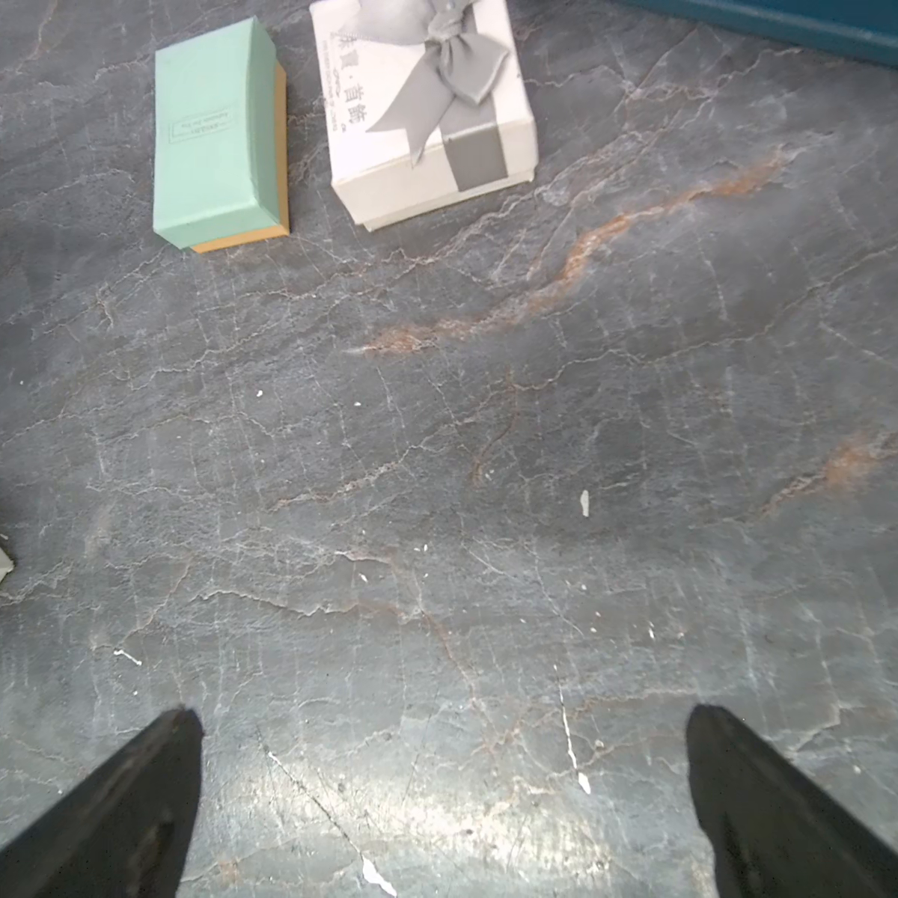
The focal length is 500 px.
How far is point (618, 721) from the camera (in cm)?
17.3
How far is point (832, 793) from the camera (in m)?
0.16
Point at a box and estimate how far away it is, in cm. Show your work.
Pixel: (218, 185)
Edges: (155, 137), (285, 133)
Size in the image = √((285 - 155)² + (137 - 133)²) = 130 px
Physical size ≈ 5.3 cm
Depth = focal length · physical size / size in the image = 500 · 5.3 / 130 = 20.4 cm
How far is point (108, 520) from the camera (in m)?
0.23
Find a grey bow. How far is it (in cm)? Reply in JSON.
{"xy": [458, 69], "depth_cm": 17.1}
